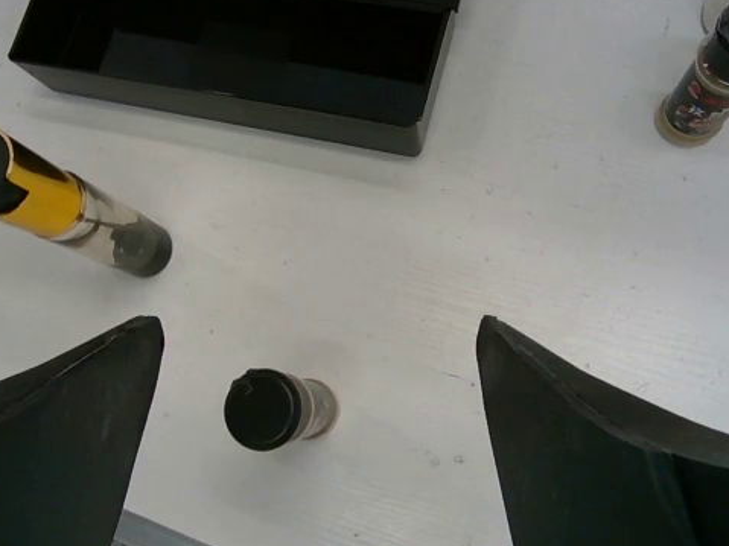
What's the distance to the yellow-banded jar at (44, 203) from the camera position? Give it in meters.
Roughly 0.30 meters from the viewpoint.
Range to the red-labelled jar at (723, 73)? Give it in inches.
Close to 13 inches.
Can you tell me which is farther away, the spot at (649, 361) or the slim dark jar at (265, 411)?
That's the spot at (649, 361).
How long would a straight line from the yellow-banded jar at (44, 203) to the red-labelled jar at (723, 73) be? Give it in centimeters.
Best guess: 37 centimeters.
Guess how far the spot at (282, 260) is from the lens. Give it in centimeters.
43 centimeters from the camera.
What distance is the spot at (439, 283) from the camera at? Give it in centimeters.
About 41 centimeters.
